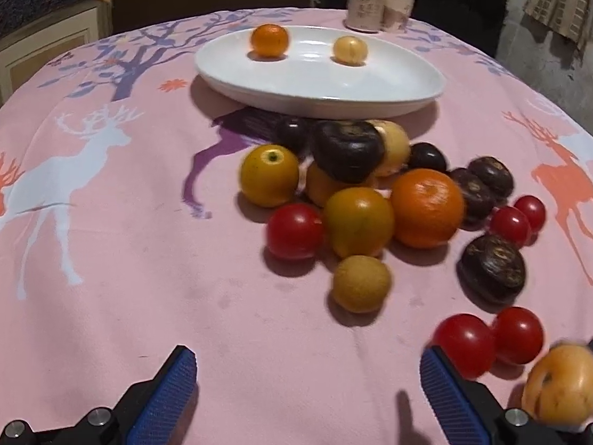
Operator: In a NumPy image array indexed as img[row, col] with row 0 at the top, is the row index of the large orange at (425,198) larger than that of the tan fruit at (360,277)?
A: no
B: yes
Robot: A
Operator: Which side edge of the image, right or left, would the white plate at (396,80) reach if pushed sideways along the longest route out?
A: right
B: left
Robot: B
